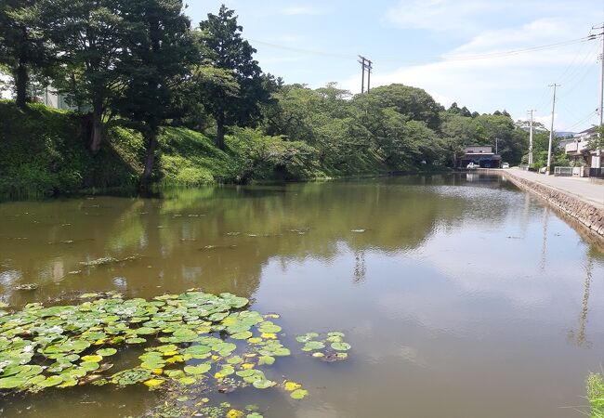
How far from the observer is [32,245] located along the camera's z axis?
35.0 ft

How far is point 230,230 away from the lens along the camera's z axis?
13539mm

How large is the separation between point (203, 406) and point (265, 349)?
4.08ft

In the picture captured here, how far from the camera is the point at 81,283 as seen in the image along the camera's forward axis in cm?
783

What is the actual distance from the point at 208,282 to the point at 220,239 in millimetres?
4167

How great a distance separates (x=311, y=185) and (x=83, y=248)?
82.3ft

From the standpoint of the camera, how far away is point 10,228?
1252 cm

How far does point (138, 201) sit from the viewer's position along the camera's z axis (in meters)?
19.8

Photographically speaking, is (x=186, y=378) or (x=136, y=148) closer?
(x=186, y=378)

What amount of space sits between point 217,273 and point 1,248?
219 inches

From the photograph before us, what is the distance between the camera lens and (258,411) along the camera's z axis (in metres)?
4.07

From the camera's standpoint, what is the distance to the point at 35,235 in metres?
11.8

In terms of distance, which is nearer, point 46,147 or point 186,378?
point 186,378

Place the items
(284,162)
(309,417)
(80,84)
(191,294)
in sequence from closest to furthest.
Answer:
1. (309,417)
2. (191,294)
3. (80,84)
4. (284,162)

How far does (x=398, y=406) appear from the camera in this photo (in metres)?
4.31

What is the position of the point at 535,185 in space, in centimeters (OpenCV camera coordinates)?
(1686, -171, 3219)

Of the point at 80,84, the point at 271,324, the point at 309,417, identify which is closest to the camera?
the point at 309,417

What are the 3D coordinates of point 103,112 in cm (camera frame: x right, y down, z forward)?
(-1105, -536, 2486)

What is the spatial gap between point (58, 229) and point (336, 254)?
314 inches

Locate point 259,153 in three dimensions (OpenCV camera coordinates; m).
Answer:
(-3.19, -4.17, 33.62)

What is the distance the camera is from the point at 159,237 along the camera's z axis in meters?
12.2

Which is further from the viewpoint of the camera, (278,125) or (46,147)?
(278,125)

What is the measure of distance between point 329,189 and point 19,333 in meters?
26.8
